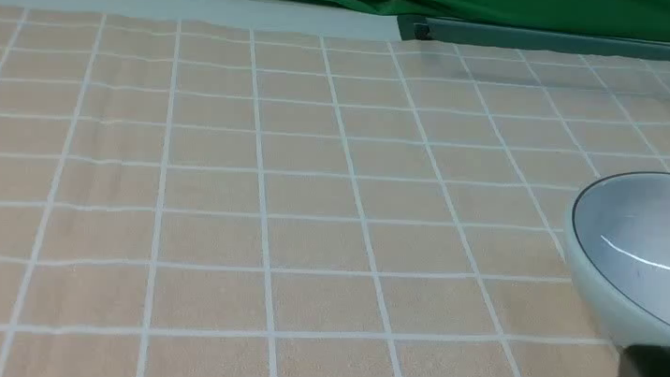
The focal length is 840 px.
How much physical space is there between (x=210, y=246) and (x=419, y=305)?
9.4cm

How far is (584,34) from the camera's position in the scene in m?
0.654

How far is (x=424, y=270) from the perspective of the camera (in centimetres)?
37.4

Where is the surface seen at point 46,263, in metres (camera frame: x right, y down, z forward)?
(-0.116, 0.030, 0.344)

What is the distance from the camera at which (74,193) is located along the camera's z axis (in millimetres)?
387

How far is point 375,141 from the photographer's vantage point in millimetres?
466

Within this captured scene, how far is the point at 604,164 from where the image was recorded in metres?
0.481

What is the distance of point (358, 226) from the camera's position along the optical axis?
396mm

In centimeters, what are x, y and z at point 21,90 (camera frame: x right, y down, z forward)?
(-16.6, -5.2, 45.5)

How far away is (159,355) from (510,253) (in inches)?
6.79

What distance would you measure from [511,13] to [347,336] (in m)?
0.387

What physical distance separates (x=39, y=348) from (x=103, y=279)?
4.2 cm

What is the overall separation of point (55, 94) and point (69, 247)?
0.442ft

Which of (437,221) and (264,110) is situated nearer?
(437,221)

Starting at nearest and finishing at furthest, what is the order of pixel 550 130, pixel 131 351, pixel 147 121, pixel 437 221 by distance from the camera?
pixel 131 351
pixel 437 221
pixel 147 121
pixel 550 130

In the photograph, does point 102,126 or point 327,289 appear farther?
point 102,126

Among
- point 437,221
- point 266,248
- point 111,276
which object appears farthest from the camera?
point 437,221

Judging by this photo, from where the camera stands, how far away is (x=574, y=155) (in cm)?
48.4

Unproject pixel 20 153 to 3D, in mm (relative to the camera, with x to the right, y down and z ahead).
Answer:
(-149, -16, 407)

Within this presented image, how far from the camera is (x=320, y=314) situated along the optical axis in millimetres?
341

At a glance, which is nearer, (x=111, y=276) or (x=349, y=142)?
(x=111, y=276)

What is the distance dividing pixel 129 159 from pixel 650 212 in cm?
25.1

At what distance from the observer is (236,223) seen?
38.5 centimetres
